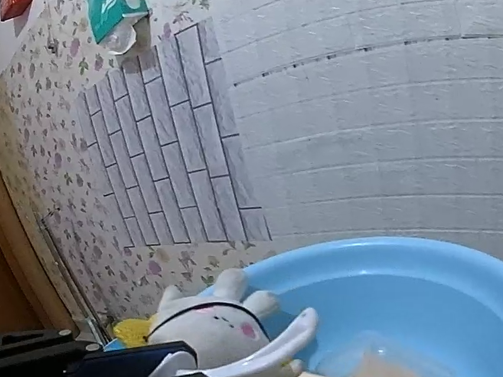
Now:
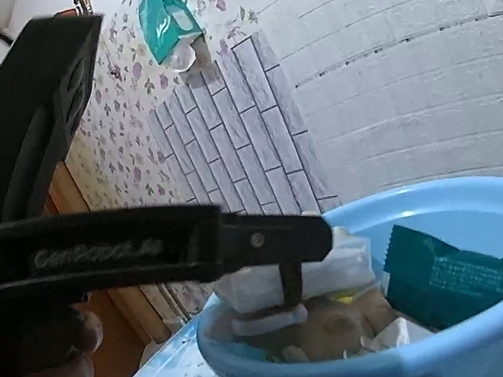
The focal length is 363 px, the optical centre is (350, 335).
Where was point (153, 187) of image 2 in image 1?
[72, 176]
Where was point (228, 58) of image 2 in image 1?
[169, 44]
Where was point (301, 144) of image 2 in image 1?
[230, 147]
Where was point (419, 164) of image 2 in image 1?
[354, 183]
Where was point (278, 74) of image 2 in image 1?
[219, 69]
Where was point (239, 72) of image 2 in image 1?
[177, 61]
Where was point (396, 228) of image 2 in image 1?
moved
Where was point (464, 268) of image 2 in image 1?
out of view
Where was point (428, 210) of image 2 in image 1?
[379, 272]
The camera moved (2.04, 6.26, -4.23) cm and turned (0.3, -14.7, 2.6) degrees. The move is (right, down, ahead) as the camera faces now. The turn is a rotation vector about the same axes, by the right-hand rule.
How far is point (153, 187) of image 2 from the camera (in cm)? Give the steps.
Match in image 1: (72, 176)
Lens distortion: too large to triangulate
Depth ~ 122.4 cm
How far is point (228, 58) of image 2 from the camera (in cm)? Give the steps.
Match in image 1: (169, 44)
Lens distortion: too large to triangulate
Depth ~ 70.6 cm
